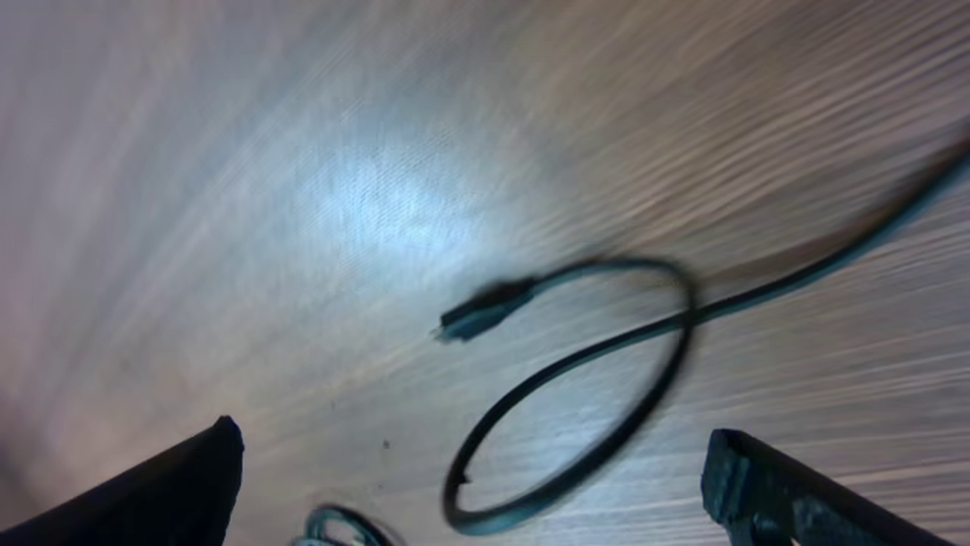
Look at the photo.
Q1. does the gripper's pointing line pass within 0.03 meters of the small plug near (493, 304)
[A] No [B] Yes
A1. [A] No

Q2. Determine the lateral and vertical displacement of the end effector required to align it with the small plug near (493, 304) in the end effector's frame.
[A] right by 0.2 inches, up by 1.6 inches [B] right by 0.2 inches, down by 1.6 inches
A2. [B] right by 0.2 inches, down by 1.6 inches

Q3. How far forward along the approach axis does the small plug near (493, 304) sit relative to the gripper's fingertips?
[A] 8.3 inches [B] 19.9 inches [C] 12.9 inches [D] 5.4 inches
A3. [D] 5.4 inches

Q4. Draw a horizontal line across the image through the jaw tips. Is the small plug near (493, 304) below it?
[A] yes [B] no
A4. [B] no

